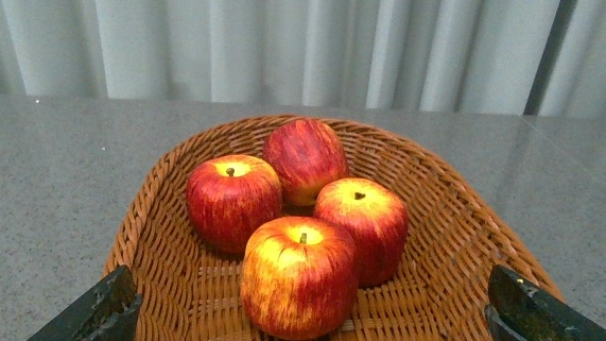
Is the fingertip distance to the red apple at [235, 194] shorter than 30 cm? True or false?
True

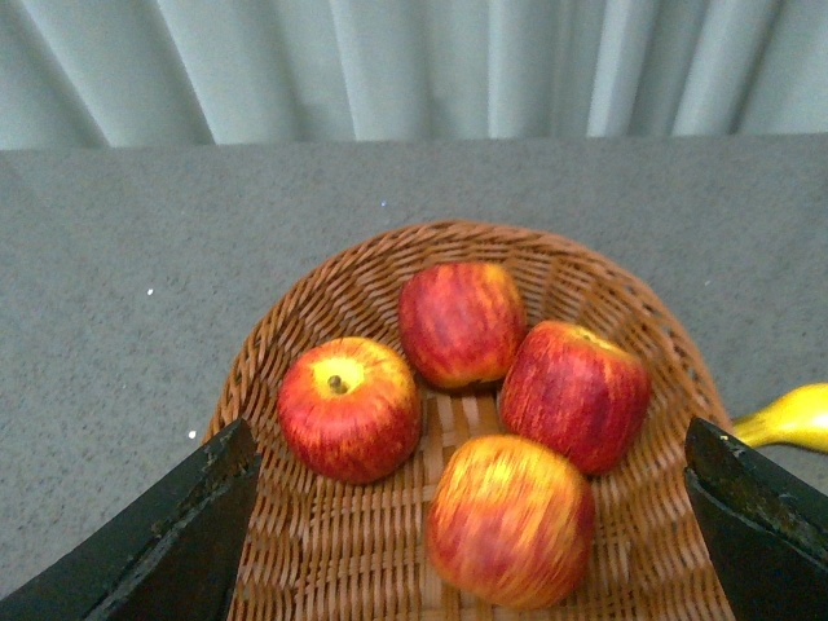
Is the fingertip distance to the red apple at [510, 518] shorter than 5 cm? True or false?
False

